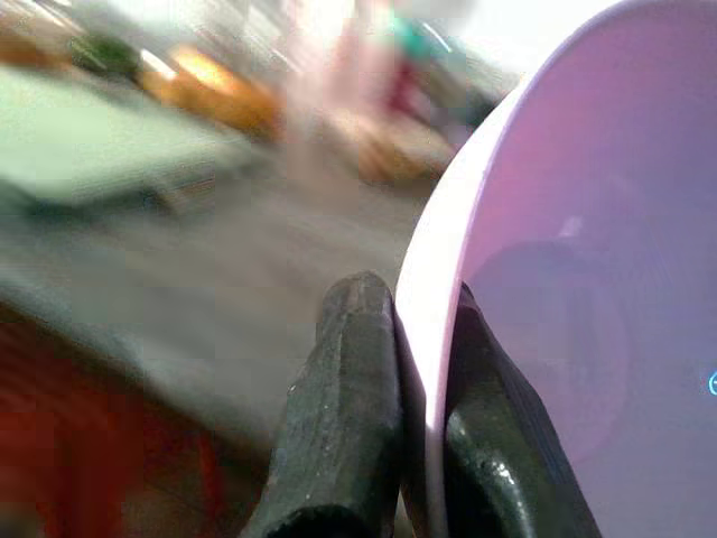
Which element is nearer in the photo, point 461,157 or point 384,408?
point 384,408

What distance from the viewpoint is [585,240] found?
0.440 ft

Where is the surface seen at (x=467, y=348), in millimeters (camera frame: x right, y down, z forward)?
(16, 12, 65)

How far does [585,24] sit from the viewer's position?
69mm

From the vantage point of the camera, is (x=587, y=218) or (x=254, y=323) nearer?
(x=587, y=218)

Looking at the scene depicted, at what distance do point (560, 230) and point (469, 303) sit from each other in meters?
0.074

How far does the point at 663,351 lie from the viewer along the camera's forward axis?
14.3 cm

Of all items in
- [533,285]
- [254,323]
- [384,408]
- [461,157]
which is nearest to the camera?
[384,408]

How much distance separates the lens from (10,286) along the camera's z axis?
232 millimetres

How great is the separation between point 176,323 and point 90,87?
0.407 meters

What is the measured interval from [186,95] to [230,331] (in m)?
0.420

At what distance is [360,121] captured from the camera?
543 mm

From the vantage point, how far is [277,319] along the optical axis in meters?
0.260

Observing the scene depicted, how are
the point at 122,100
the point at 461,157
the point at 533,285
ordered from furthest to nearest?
the point at 122,100
the point at 533,285
the point at 461,157

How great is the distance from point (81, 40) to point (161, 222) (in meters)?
0.456

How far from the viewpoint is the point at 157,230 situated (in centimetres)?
31.0

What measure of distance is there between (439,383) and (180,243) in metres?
0.277

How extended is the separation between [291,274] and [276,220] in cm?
8.2

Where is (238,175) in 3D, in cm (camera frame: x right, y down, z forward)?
(-11.9, -8.7, 44.6)

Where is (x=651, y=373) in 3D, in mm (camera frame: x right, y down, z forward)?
(93, 35, 143)

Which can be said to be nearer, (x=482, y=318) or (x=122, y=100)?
(x=482, y=318)

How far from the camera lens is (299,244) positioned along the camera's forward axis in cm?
34.6

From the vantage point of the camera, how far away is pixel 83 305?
0.228m
